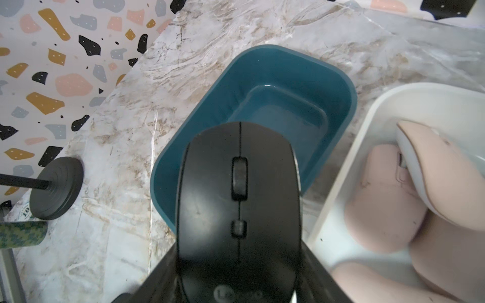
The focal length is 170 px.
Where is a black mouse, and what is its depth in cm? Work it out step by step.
Position in the image: (238, 224)
Edge pixels: (176, 212), (300, 212)
Span in the image = 300 - 176 = 124 px
Physical span ~ 4.9 cm
Depth = focal length * physical span / span in the image = 170 * 4.9 / 124 = 6.7 cm
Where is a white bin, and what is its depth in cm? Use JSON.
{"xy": [403, 101], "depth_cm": 17.3}
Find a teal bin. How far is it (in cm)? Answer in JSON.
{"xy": [276, 89], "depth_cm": 27.0}
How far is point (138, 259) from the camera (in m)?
0.25
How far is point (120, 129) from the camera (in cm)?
34.8
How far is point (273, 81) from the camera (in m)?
0.27
